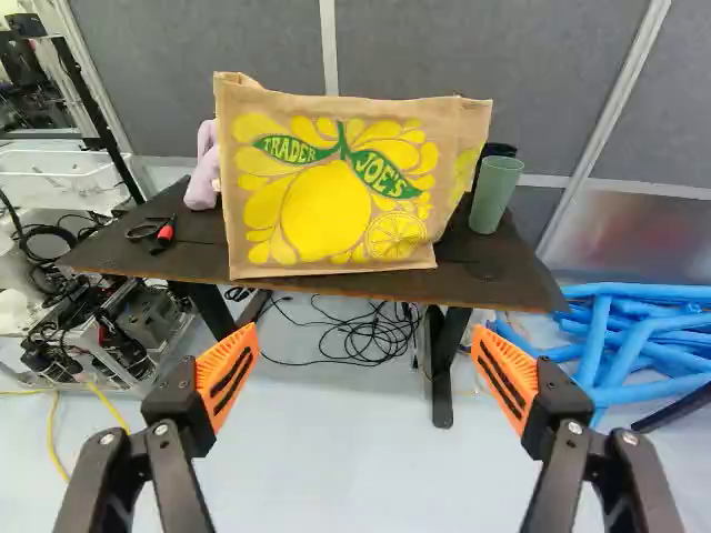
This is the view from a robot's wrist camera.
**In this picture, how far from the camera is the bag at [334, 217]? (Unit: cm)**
51.5 cm

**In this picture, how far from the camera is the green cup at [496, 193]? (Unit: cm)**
63.0 cm

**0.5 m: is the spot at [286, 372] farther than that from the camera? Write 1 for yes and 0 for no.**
1

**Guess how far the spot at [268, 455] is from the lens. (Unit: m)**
0.851 m

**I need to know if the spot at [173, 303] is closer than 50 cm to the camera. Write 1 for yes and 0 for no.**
0

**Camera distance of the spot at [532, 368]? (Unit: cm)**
13.5 cm

